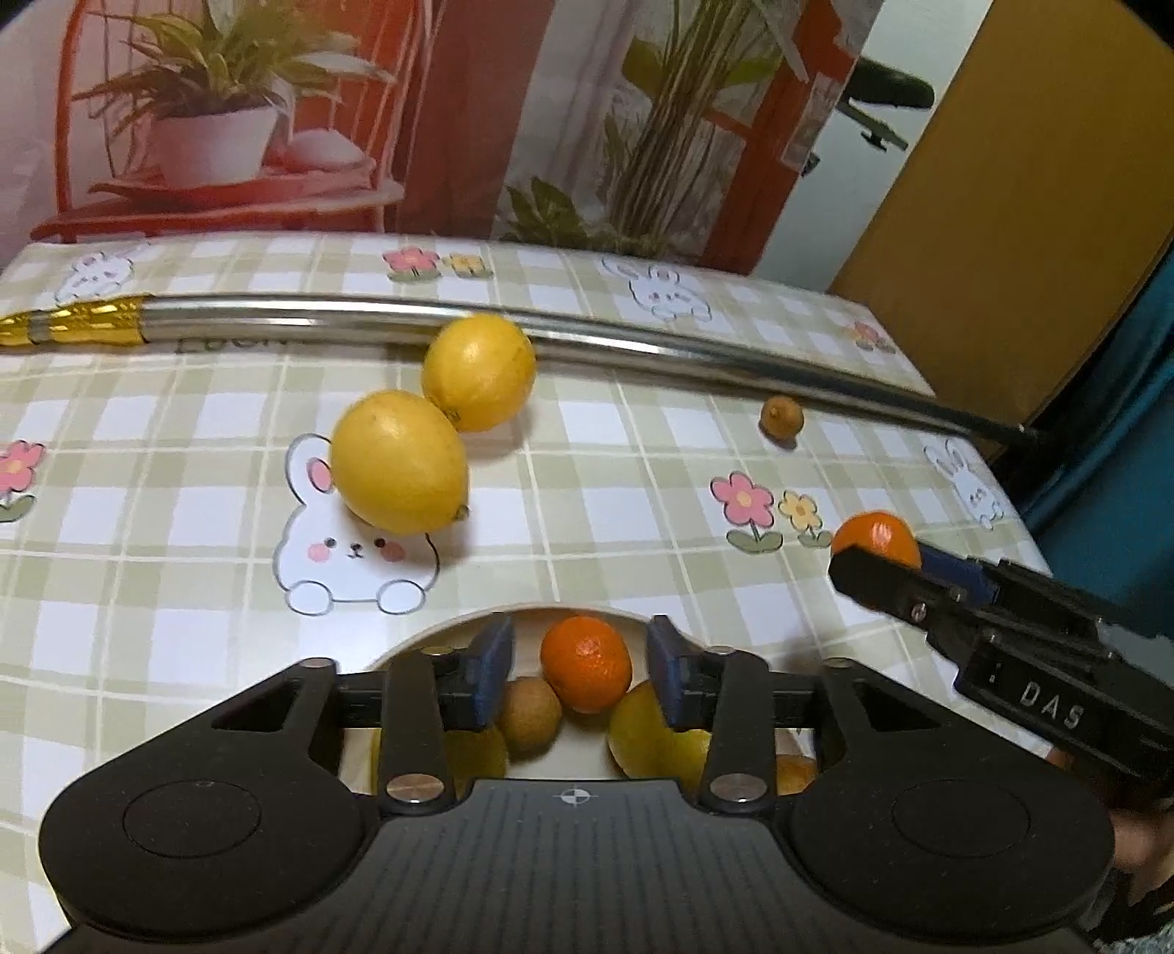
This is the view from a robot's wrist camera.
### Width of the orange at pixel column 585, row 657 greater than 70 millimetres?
No

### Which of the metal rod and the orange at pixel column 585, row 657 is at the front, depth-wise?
orange

